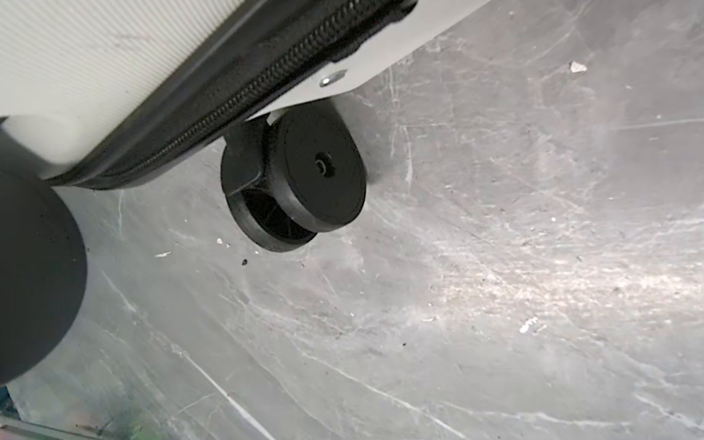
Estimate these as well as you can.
- depth to the spot at (x=679, y=115): 19.4 centimeters
- the spot at (x=125, y=320) camera distance: 45.1 centimeters
- the spot at (x=245, y=221) camera range: 25.9 centimeters
